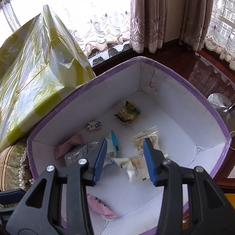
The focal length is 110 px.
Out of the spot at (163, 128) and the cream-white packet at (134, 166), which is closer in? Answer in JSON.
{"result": "cream-white packet at (134, 166)"}
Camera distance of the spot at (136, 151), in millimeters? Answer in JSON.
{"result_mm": 235}
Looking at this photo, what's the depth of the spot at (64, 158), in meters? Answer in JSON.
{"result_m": 0.240}
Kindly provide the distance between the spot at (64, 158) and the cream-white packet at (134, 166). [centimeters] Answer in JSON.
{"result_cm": 16.8}
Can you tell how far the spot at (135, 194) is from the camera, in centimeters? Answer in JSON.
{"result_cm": 20.0}
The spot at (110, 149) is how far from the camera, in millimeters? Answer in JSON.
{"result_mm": 218}
